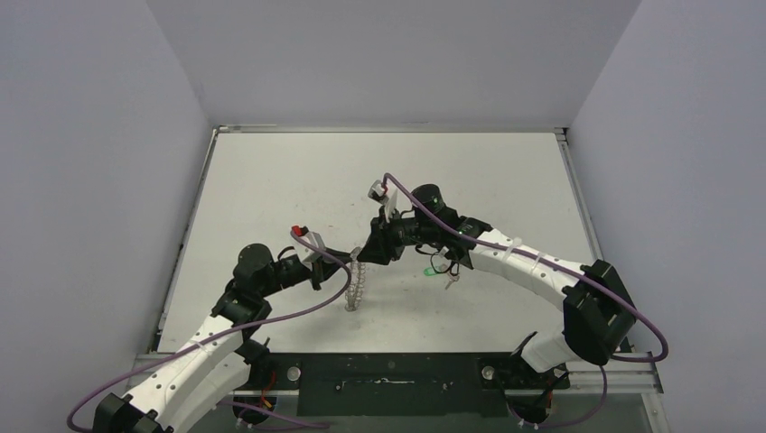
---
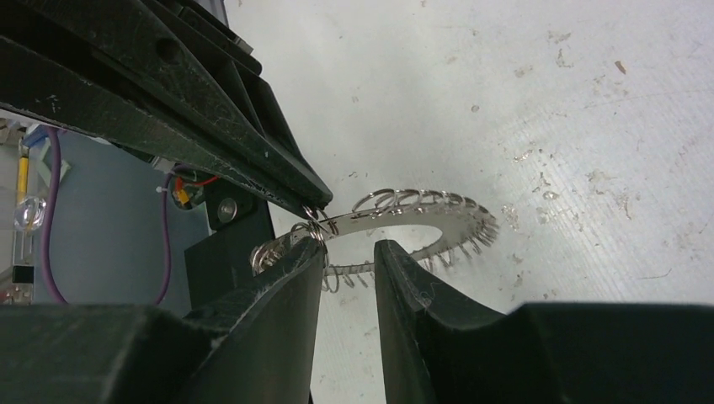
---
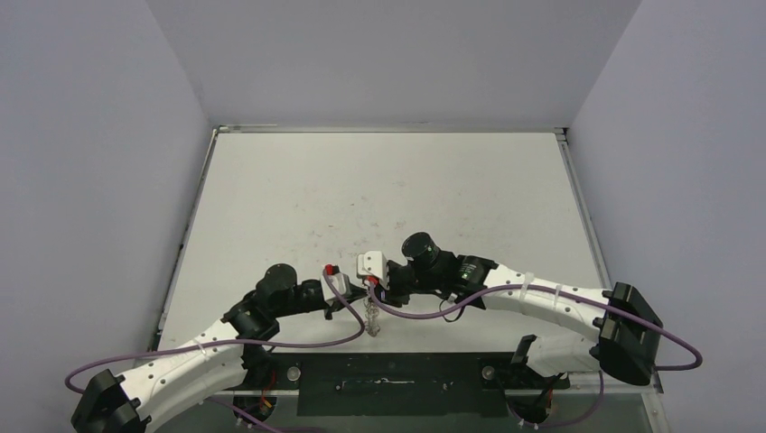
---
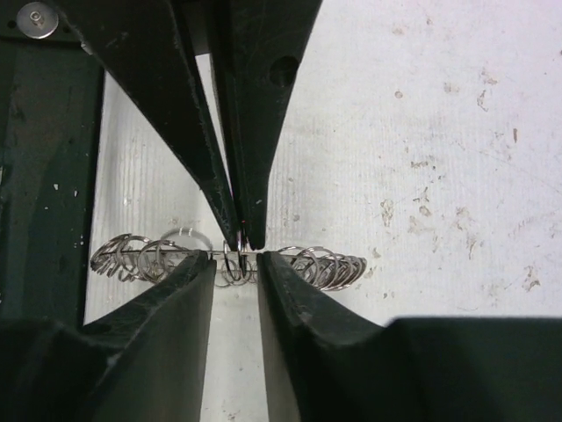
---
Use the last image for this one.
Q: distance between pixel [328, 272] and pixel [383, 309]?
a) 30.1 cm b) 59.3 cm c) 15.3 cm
c)
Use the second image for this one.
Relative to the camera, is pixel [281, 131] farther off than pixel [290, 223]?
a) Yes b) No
b)
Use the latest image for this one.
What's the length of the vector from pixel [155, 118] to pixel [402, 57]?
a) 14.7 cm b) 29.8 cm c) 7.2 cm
b)
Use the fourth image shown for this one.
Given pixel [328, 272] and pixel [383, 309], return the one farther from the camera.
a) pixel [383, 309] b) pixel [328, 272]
a)
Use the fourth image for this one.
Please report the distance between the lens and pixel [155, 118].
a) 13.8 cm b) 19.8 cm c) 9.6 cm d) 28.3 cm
c)
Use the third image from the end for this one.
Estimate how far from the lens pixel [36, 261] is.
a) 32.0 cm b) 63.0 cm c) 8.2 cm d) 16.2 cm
b)
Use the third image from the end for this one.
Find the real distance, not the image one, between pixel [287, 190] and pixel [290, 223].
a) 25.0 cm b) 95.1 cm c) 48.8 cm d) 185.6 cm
a)
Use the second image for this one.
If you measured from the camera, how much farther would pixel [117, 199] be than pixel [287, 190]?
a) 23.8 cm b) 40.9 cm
b)
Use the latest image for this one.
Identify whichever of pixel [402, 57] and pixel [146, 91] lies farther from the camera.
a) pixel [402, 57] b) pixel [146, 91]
a)
